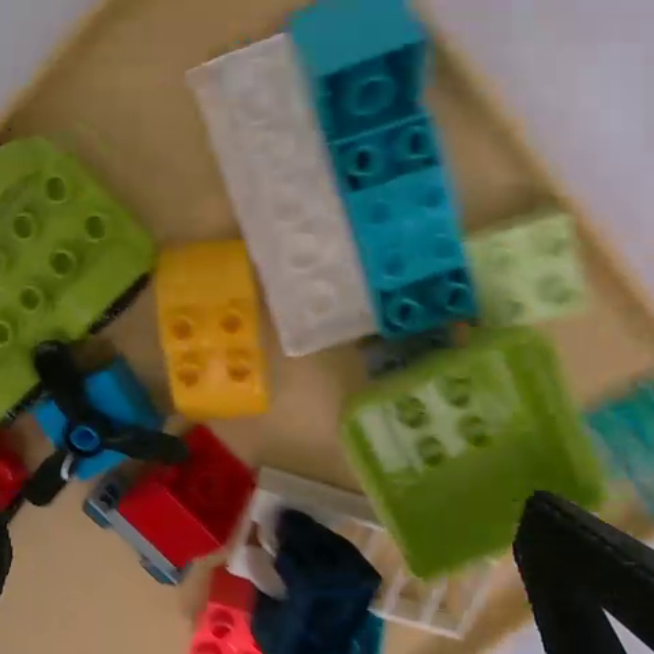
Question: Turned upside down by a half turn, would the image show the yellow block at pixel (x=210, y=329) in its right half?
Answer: Yes.

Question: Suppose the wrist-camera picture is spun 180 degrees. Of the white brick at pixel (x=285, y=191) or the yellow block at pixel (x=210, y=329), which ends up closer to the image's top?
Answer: The yellow block.

